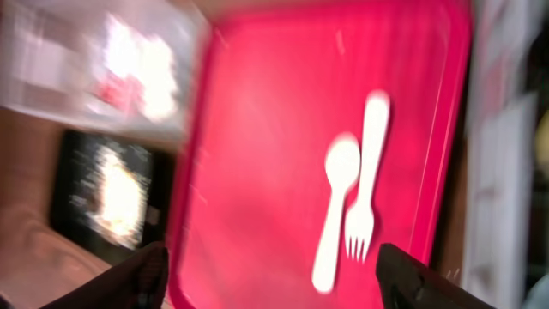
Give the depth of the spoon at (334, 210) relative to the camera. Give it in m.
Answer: 0.284
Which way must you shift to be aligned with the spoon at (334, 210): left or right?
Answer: right
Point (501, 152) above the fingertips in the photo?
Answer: yes
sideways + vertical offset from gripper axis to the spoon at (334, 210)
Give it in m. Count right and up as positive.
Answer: [0.063, -0.100]
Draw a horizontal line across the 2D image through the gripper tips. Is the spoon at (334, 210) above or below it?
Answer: above
